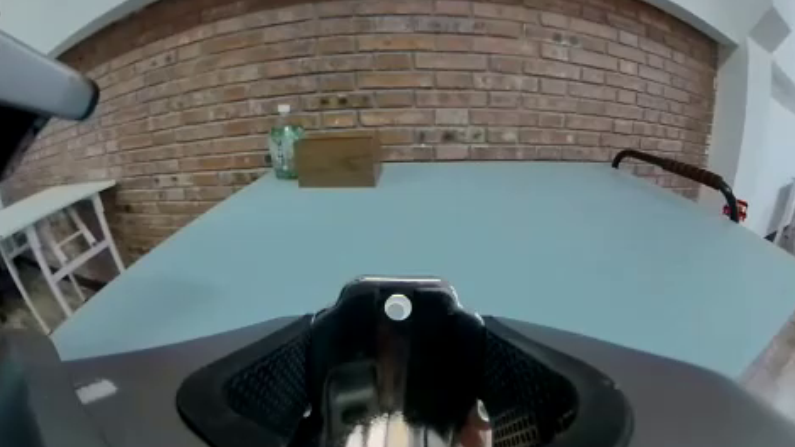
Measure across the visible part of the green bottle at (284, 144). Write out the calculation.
Real size ≈ 16.7 cm
Edge pixels: (279, 176), (289, 114)
Size in the image = sqrt((289 - 279)^2 + (176 - 114)^2) = 63 px
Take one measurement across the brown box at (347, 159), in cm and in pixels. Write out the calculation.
Real size ≈ 19.9 cm
Edge pixels: (295, 159), (380, 159)
Size in the image = 380 - 295 = 85 px
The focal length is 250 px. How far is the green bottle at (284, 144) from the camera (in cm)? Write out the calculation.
Depth = focal length * real size / size in the image = 250 * 16.7 / 63 = 66.3 cm
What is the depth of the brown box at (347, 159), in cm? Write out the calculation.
Depth = focal length * real size / size in the image = 250 * 19.9 / 85 = 58.5 cm
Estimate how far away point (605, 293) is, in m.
0.223
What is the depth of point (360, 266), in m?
0.303
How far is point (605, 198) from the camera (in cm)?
47.6
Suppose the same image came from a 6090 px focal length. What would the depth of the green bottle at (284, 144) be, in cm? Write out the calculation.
Depth = focal length * real size / size in the image = 6090 * 16.7 / 63 = 1614.3 cm
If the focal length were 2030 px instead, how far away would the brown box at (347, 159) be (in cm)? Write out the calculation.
Depth = focal length * real size / size in the image = 2030 * 19.9 / 85 = 475.3 cm
